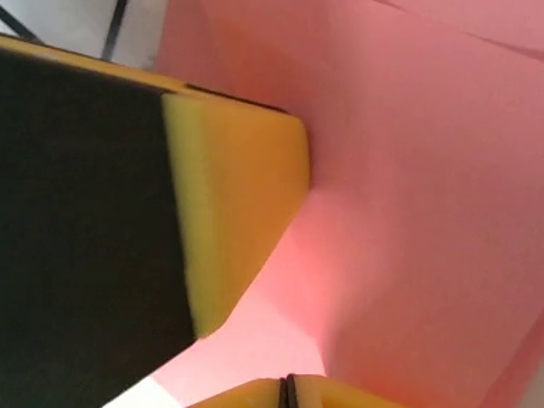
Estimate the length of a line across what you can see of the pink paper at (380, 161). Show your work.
True size ≈ 6.7 cm
Edge pixels: (323, 363), (422, 18)
Size in the image = sqrt((422 - 323)^2 + (363 - 18)^2) = 359 px
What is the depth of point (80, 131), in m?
0.064
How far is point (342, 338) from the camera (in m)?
0.108
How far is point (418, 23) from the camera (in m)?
0.089
